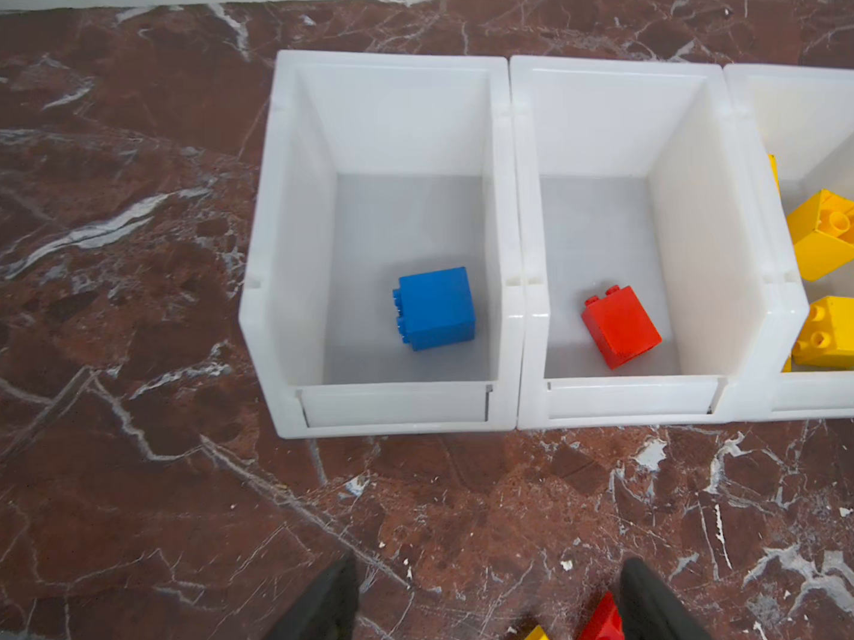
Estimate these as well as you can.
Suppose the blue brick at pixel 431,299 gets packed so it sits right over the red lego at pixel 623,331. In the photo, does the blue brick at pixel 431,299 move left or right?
right
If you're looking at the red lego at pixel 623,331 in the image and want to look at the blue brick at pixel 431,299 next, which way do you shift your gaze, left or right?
left
